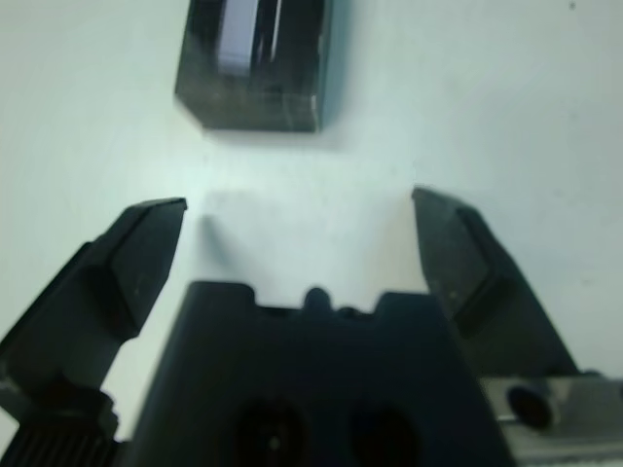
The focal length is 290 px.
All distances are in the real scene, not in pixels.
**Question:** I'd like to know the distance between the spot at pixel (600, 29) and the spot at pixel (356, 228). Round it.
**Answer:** roughly 15 centimetres

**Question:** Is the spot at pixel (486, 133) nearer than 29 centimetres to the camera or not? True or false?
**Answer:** true

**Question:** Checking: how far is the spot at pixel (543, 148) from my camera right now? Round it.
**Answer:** roughly 12 centimetres

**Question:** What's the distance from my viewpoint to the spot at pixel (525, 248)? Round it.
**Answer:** roughly 12 centimetres

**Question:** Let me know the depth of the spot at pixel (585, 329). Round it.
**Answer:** roughly 11 centimetres

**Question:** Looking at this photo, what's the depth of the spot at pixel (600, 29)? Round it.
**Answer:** roughly 13 centimetres

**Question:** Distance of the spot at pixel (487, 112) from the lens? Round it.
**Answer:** roughly 13 centimetres

